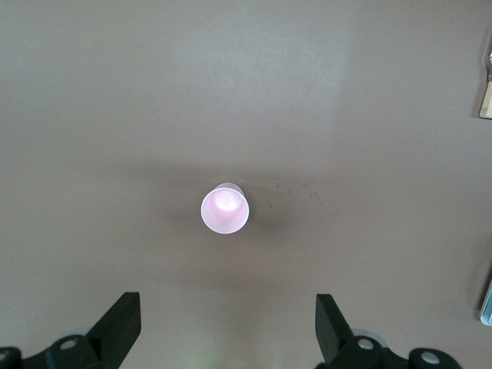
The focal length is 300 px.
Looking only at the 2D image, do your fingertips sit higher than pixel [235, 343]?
yes
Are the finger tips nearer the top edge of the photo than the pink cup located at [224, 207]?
no
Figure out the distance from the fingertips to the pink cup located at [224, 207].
0.390 metres
